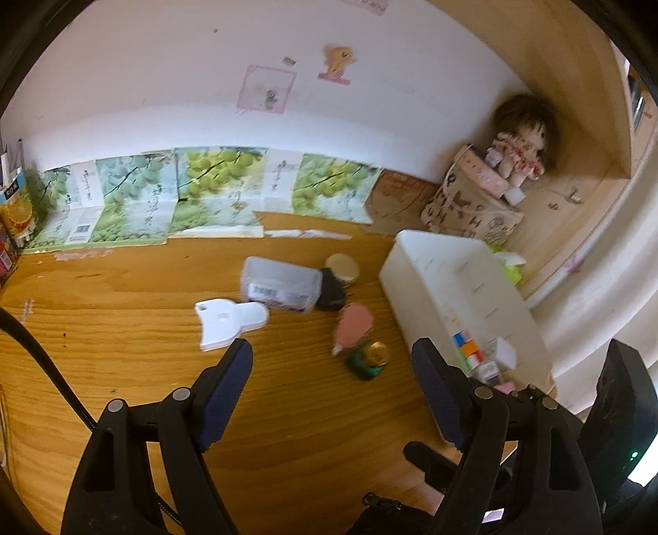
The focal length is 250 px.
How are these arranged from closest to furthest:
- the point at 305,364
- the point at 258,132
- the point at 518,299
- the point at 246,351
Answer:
the point at 246,351 < the point at 305,364 < the point at 258,132 < the point at 518,299

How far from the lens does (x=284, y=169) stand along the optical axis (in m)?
0.394

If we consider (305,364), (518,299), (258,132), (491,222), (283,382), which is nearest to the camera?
(283,382)

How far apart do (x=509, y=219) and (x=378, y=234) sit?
294 mm

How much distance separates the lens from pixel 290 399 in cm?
24.2

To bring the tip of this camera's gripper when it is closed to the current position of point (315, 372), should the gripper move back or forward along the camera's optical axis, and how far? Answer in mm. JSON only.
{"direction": "forward", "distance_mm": 139}

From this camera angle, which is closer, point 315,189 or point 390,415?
point 390,415

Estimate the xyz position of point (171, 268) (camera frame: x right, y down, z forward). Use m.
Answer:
(-0.211, -0.009, 0.290)

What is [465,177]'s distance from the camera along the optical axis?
42.1cm

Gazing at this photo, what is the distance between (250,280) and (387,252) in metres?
0.266

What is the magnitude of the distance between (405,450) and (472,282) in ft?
1.421

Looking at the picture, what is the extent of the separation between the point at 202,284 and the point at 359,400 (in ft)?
0.775

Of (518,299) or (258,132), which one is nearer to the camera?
(258,132)

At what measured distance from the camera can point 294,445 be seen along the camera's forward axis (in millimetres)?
211

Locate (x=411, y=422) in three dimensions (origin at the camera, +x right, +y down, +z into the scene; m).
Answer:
(0.099, 0.179, 0.259)

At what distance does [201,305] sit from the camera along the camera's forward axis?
0.842 ft

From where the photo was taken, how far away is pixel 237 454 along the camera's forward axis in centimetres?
18.7

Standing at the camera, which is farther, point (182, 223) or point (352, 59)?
point (182, 223)

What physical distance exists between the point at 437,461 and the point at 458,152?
0.526m

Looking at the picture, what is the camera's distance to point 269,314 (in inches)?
11.74

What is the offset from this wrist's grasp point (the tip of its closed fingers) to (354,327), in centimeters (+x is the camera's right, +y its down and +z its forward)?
(3.1, 3.0, 17.5)

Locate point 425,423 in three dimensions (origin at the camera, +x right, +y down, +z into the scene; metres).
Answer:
(0.121, 0.187, 0.262)

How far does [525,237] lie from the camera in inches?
18.26

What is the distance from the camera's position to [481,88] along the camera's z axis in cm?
32.0

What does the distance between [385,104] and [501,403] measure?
0.424 m

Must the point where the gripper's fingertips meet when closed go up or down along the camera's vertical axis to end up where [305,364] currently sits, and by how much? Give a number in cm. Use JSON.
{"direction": "down", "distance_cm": 6.6}

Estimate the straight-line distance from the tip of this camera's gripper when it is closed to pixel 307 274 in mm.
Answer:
155
